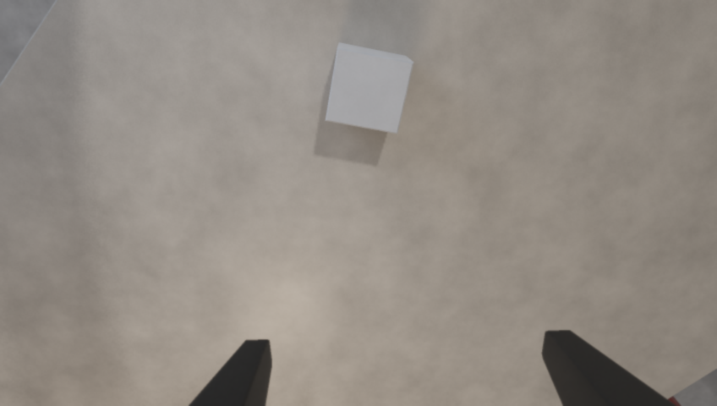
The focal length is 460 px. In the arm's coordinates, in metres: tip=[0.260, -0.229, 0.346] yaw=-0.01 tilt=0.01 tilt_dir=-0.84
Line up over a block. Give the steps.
Block: at (369, 88)
Where the gripper would land: (366, 105)
Gap right in the picture: about 0.002 m
Gap up in the picture: about 0.014 m
Picture right, in the arm's axes = (cos(yaw), sin(yaw)) = (cos(-0.01), sin(-0.01)) = (1.000, -0.010)
Picture up, in the arm's axes = (-sin(yaw), cos(yaw)) = (0.010, 1.000)
Move = gap right * picture right + gap up * picture up = 0.002 * (1.000, -0.010) + 0.014 * (0.010, 1.000) = (0.002, 0.014) m
Goal = tip + move = (0.260, -0.229) + (0.002, 0.014) = (0.262, -0.215) m
Length of the move = sqrt(0.002^2 + 0.014^2) = 0.014 m
Already lined up (within 0.02 m)? 0.014 < 0.02, so yes
